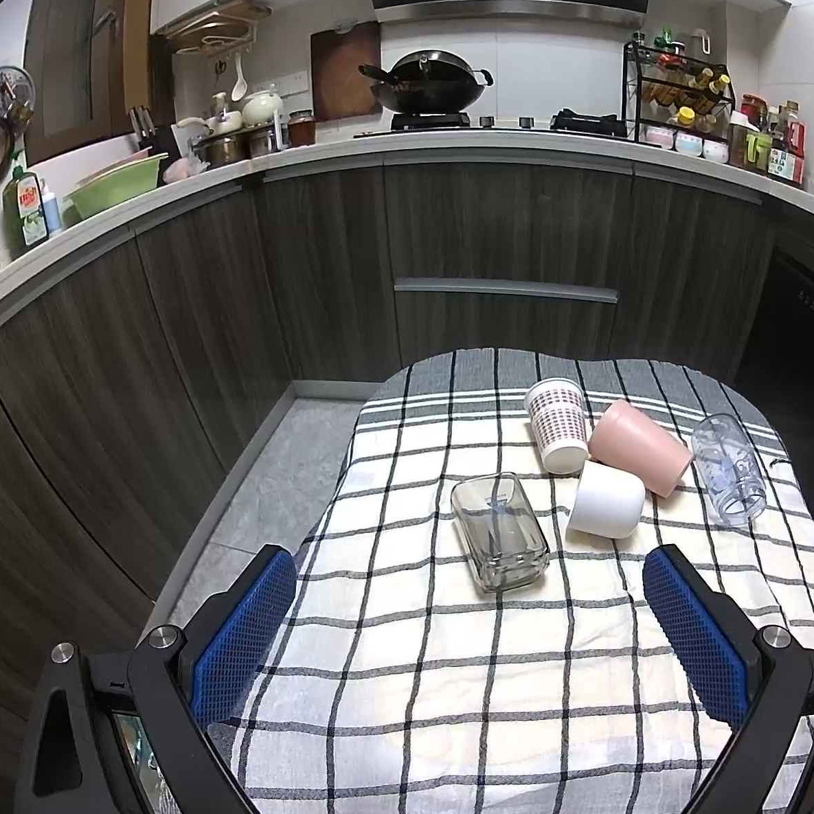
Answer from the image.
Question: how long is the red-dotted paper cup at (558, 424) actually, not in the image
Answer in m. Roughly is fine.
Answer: 0.11 m.

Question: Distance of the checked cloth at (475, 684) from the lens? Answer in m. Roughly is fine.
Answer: 0.28 m.

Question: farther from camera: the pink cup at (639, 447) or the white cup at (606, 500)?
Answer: The pink cup.

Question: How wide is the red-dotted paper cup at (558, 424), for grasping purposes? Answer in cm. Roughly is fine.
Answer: 6 cm.

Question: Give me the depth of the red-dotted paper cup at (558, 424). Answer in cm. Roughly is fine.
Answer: 45 cm.

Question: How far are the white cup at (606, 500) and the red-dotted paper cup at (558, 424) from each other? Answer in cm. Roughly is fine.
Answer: 11 cm.

